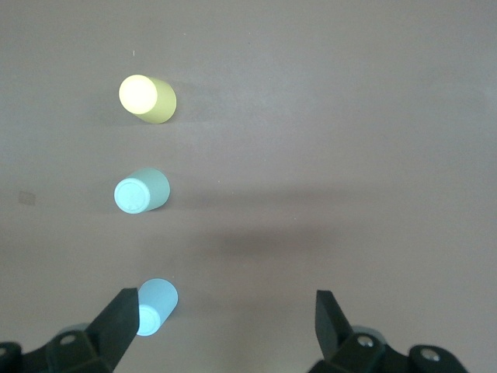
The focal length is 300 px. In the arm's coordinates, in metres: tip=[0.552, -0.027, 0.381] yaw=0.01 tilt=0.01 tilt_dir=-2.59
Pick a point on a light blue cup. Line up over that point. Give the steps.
Light blue cup: at (144, 190)
Going straight down, the gripper lands at: (244, 194)
Offset right in the picture ≈ -0.152 m
Offset up in the picture ≈ 0.021 m
Picture right, in the arm's axes = (cos(yaw), sin(yaw)) = (cos(0.01), sin(0.01)) = (1.000, 0.010)
Picture up, in the arm's axes = (-sin(yaw), cos(yaw)) = (-0.010, 1.000)
Move = offset right * picture right + offset up * picture up = -0.152 * (1.000, 0.010) + 0.021 * (-0.010, 1.000) = (-0.152, 0.019) m
Target = tip + move = (0.552, -0.027) + (-0.152, 0.019) = (0.400, -0.008) m
Length of the move = sqrt((-0.152)^2 + 0.019^2) = 0.153 m
Lined up before the move (within 0.02 m)? 0.153 >= 0.02, so no
